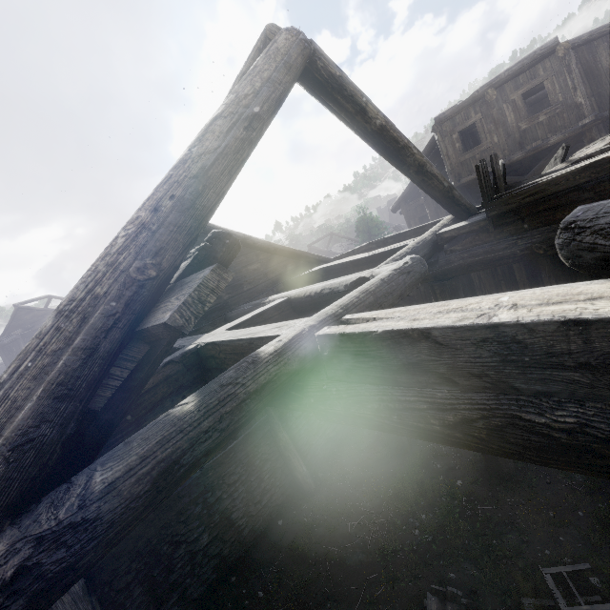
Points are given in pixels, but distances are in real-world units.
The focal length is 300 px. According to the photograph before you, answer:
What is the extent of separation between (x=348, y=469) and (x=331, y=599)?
2.95 meters

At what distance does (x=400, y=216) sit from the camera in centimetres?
5572

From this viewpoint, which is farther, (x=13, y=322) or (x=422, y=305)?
(x=13, y=322)

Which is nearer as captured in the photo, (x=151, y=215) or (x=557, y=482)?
(x=151, y=215)

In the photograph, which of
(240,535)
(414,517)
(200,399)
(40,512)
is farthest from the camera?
(240,535)

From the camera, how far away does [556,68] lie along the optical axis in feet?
35.4

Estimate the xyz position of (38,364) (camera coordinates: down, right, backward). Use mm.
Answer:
(289, -1293, -1480)

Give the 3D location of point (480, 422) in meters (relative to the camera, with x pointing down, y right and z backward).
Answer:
(0.66, 0.98, -1.70)

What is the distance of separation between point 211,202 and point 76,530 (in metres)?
2.02

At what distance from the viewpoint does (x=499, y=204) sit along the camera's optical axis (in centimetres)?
452

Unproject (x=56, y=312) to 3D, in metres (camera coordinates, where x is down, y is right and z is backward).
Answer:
(0.04, -1.34, -1.64)

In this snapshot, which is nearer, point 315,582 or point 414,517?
point 315,582

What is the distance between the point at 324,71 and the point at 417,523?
7978 millimetres

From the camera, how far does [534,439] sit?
5.04 ft

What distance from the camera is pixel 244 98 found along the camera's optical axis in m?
2.70

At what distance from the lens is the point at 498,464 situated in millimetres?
6594

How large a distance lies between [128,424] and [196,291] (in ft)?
9.22

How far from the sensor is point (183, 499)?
20.6ft

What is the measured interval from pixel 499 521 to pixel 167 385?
22.0 ft

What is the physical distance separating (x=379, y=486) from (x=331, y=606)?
2642mm

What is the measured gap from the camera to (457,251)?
5.30 m

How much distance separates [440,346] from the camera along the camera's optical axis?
1.78m

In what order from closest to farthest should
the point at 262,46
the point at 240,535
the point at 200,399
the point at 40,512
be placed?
1. the point at 40,512
2. the point at 200,399
3. the point at 262,46
4. the point at 240,535
